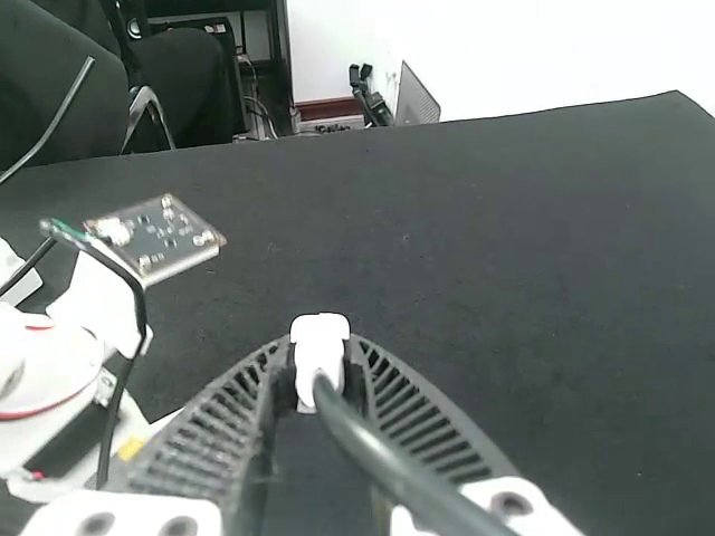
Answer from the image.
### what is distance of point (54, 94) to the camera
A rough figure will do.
0.47 meters

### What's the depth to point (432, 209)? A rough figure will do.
0.38 meters

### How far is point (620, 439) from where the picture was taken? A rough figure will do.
0.26 meters

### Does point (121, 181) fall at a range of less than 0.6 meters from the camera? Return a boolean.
true

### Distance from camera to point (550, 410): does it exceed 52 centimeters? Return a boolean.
false

